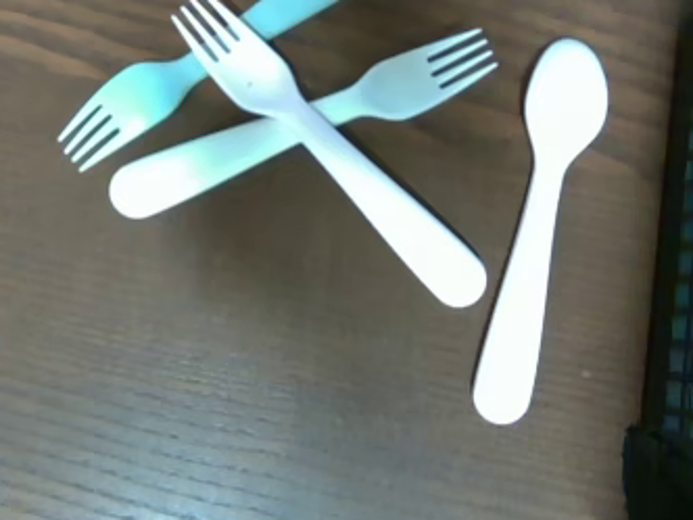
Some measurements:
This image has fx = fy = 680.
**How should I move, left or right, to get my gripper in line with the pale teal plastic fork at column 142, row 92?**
left

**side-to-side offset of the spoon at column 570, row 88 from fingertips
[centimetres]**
right 11.3 centimetres

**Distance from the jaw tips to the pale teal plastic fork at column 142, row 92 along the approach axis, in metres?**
~0.192 metres

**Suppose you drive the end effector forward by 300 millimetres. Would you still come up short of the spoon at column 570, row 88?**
no

